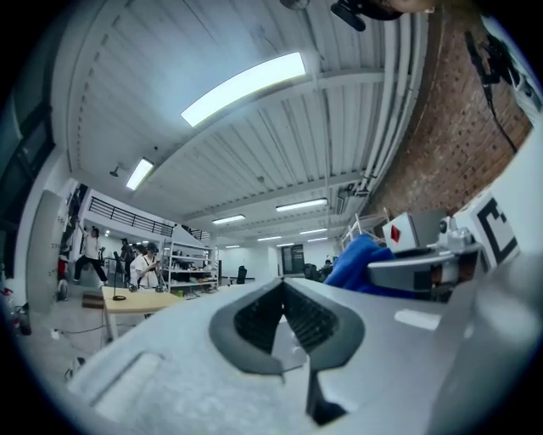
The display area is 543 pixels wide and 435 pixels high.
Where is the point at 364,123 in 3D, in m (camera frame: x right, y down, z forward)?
(1.224, -1.264, 1.307)

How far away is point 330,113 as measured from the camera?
49.06 inches

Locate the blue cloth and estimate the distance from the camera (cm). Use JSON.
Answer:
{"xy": [361, 259], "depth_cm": 14.6}

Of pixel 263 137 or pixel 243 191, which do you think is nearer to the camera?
pixel 263 137

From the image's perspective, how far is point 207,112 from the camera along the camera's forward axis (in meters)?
0.88

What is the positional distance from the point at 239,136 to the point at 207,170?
0.96 m

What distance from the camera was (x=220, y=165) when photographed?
6.583 feet

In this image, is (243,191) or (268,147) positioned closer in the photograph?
(268,147)

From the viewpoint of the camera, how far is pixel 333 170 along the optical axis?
2.29m

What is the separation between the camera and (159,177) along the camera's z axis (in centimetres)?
202.9

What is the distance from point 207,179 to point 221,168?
486mm

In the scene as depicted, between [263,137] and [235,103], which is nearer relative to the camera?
[235,103]

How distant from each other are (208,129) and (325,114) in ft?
4.63

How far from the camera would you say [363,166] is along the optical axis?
7.080ft

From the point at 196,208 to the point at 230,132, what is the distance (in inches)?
112.80

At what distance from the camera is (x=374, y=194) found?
244.3cm

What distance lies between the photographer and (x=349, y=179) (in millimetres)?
2295

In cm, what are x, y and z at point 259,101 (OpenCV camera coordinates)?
(-15.8, -109.7, 97.7)
